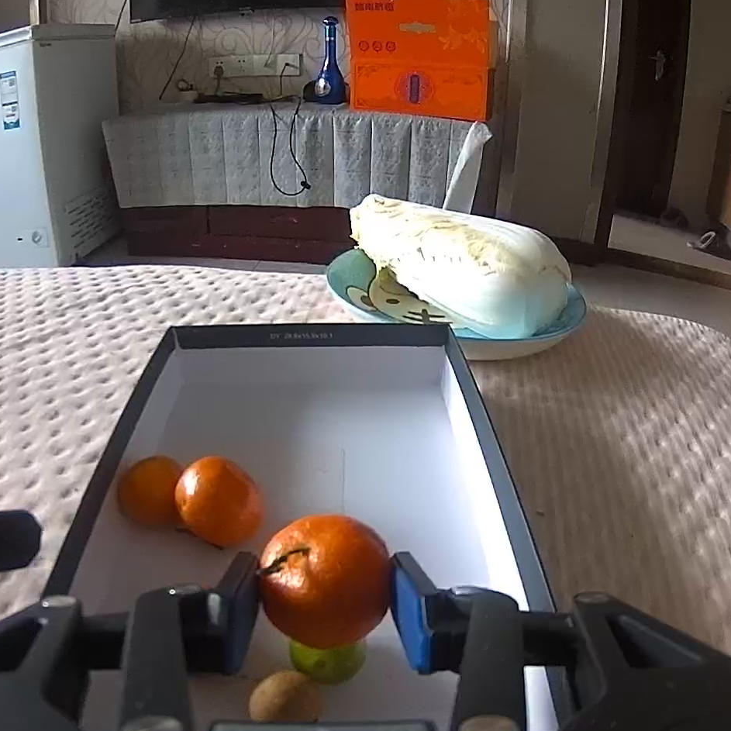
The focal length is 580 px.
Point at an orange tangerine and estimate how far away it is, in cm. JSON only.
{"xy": [326, 578], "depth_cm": 12.8}
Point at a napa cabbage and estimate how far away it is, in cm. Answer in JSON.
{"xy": [459, 270], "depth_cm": 38.5}
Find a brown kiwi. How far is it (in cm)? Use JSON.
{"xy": [283, 694], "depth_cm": 16.9}
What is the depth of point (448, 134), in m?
1.465
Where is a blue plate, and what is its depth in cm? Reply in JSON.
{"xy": [515, 343], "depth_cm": 36.5}
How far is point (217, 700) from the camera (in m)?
0.188
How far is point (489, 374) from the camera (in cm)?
37.8
